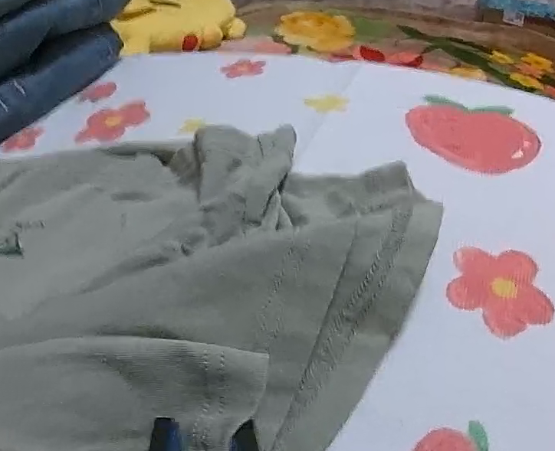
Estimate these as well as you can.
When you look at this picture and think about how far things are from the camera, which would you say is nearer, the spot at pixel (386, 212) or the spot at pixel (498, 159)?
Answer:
The spot at pixel (386, 212)
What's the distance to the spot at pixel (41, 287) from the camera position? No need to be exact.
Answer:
0.18 metres
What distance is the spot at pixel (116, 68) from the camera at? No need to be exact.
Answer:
0.40 metres
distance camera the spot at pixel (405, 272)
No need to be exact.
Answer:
0.17 metres
